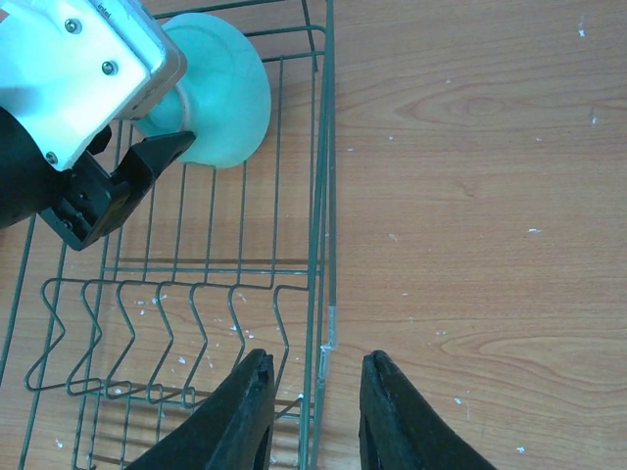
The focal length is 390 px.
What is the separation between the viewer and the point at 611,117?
287mm

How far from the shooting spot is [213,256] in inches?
13.43

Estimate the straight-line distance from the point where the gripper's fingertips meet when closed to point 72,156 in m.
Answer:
0.150

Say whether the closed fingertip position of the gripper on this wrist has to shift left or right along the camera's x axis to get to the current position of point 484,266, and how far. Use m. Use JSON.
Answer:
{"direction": "right", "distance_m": 0.127}

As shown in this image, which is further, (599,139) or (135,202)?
(599,139)

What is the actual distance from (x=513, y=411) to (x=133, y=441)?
11.95 inches

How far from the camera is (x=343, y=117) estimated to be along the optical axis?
0.339m

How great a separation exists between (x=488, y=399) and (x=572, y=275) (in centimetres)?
10.7

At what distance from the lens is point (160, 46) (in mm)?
153

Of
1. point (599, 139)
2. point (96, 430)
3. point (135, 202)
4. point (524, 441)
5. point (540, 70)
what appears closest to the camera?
point (135, 202)

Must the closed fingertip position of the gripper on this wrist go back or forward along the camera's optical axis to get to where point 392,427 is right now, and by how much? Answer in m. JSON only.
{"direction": "back", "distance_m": 0.032}

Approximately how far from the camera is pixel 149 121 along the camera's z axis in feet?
0.852

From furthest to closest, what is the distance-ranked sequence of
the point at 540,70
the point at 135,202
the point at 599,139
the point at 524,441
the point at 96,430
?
the point at 96,430, the point at 540,70, the point at 599,139, the point at 524,441, the point at 135,202

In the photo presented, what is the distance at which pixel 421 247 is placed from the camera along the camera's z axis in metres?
0.301

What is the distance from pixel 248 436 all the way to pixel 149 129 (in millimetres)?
245

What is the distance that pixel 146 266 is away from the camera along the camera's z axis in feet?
1.164

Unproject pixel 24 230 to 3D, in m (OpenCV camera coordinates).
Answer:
(-0.305, -0.003, 0.400)

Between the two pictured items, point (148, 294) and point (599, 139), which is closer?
point (599, 139)

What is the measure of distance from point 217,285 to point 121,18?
206 millimetres

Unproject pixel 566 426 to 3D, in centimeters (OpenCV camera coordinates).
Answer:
(17.1, 13.0, 25.5)

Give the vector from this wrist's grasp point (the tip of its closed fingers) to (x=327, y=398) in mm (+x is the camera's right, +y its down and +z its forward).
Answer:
(10, 95, 199)

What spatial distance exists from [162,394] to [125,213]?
0.599 ft

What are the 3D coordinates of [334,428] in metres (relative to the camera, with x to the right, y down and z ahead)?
(0.016, 0.148, 0.289)

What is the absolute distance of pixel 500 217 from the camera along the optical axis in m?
0.292

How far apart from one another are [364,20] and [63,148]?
0.958 feet

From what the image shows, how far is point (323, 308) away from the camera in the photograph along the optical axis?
308 millimetres
